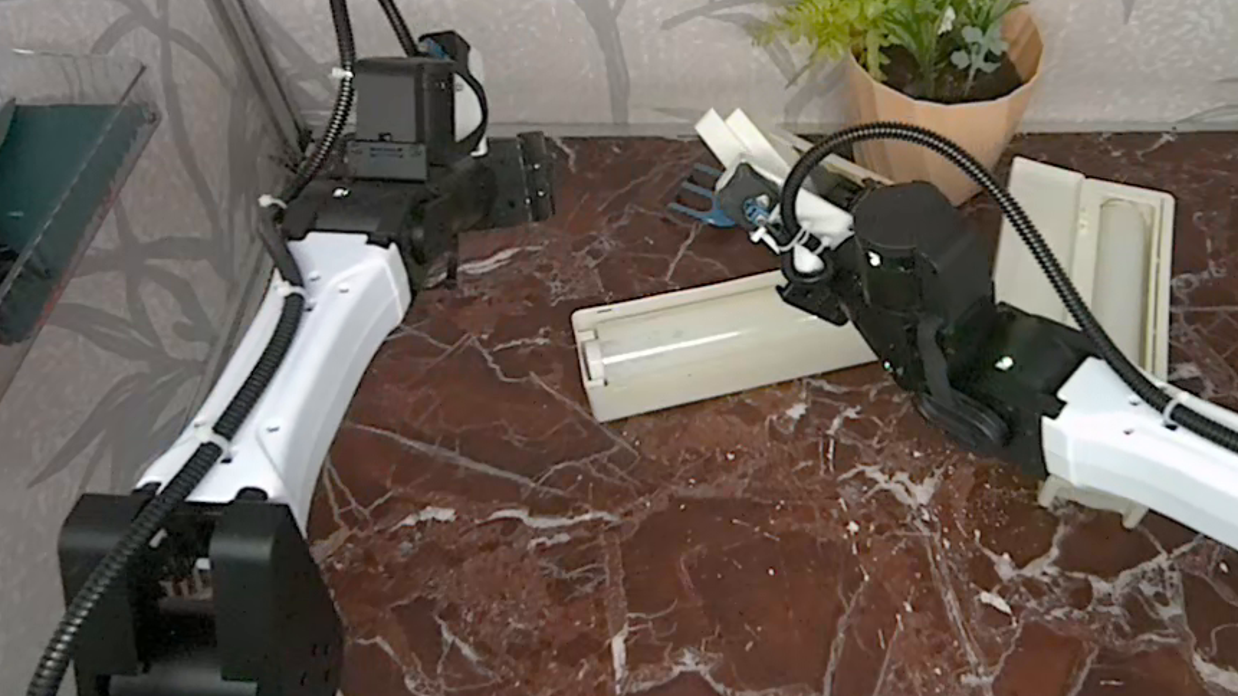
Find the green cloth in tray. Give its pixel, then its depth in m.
(43, 170), 0.778 m
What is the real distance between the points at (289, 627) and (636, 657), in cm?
45.4
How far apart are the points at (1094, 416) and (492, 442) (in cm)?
61.0
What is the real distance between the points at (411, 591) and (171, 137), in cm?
50.9
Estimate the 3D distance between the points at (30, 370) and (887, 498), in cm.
65.8
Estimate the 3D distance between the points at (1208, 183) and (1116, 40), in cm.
19.0
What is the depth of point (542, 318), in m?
1.072
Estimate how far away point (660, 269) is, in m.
1.108
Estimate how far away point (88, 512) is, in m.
0.448
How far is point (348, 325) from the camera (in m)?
0.551
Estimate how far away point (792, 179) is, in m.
0.628
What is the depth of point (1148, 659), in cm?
85.9
